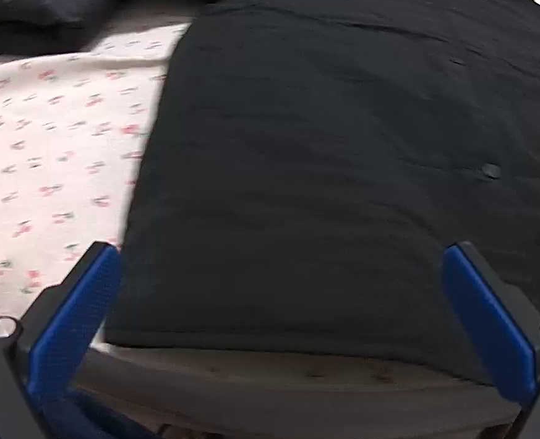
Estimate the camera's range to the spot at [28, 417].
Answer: 5.1 cm
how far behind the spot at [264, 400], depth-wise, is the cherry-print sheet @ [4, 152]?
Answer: 6.7 cm
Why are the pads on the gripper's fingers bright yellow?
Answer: They're blue, not yellow.
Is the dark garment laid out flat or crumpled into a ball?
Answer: Laid out flat
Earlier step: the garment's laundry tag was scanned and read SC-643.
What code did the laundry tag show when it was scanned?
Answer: SC-643
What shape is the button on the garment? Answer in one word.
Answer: Round
